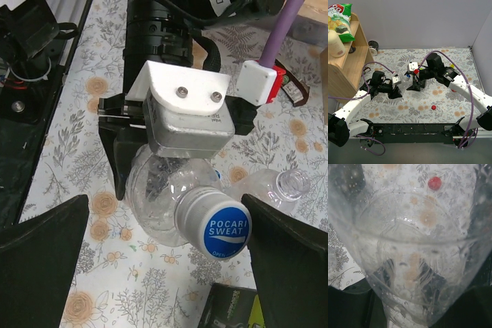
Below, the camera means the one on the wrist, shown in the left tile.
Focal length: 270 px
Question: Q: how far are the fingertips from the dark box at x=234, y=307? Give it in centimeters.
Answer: 23.6

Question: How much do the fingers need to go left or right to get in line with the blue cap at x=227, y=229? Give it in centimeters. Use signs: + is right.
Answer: 2.9

